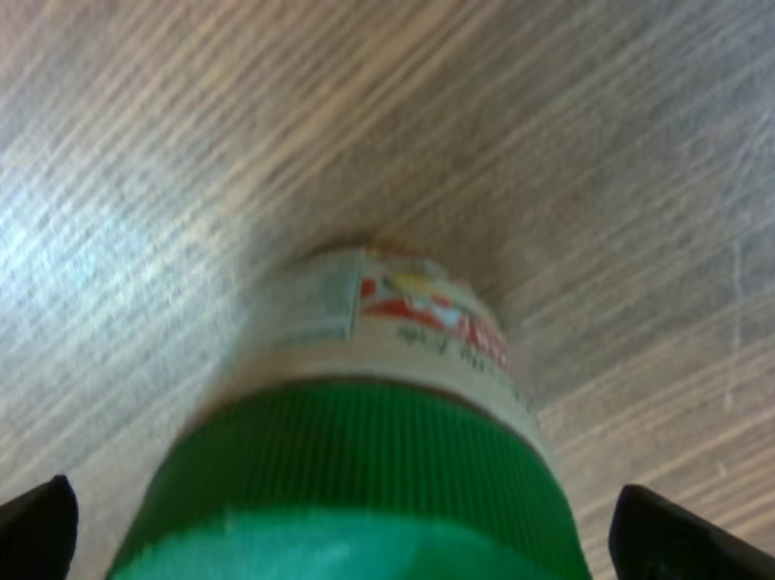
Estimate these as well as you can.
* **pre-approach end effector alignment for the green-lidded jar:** right by 0.1 inches / up by 1.1 inches
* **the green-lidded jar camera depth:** 2.4 inches
